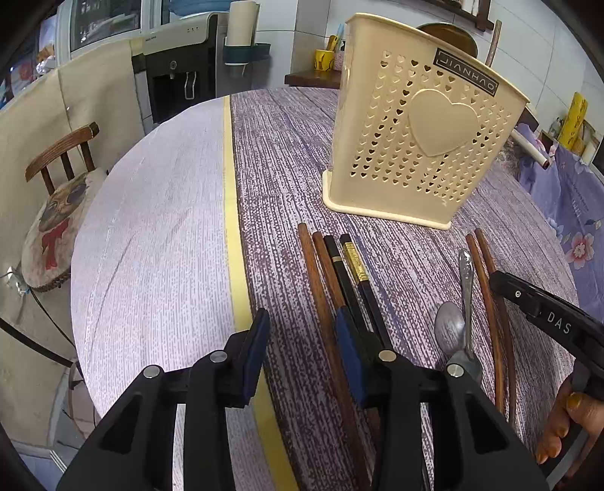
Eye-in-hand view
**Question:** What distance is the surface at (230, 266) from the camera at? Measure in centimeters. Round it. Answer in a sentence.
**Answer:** I'd estimate 15cm.

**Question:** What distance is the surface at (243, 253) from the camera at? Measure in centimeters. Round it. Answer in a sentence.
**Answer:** I'd estimate 15cm.

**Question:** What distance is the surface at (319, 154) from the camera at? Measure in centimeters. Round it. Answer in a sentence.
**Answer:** I'd estimate 24cm.

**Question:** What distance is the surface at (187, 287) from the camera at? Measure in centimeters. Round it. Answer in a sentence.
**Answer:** I'd estimate 13cm.

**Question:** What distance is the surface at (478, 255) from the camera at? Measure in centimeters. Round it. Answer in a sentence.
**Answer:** I'd estimate 17cm.

